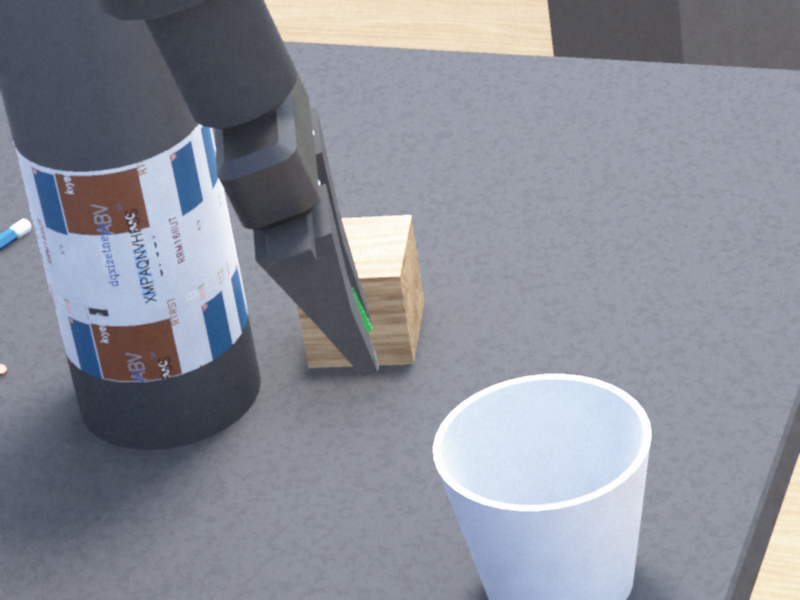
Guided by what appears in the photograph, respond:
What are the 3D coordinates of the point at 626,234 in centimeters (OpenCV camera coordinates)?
(11.4, -3.3, 137.8)

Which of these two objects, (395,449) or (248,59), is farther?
(395,449)

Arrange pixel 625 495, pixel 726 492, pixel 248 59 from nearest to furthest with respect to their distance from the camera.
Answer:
pixel 248 59, pixel 625 495, pixel 726 492

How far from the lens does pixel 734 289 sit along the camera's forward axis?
132.7 centimetres

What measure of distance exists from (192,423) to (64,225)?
0.394 ft

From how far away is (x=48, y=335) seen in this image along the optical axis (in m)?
1.371

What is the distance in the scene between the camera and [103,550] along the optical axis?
1.226 metres

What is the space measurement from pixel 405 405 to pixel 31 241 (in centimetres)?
26.6

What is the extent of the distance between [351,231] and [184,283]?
0.371 feet

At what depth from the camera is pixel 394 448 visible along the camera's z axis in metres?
1.259

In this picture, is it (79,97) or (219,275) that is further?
(219,275)

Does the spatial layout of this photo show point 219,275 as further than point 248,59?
Yes

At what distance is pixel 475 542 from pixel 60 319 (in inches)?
9.93

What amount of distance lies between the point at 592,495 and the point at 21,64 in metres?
0.308

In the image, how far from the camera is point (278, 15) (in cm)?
331.3

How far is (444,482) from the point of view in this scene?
3.663 feet

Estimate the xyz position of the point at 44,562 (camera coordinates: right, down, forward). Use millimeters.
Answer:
(-159, 117, 1225)

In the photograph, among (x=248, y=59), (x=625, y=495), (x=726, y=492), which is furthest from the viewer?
(x=726, y=492)

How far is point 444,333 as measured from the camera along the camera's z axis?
4.358ft

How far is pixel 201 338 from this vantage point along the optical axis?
1256 millimetres

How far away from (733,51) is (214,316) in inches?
58.81

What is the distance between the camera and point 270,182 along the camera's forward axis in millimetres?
935

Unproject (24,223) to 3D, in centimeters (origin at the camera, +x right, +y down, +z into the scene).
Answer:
(-19.8, -4.0, 144.8)
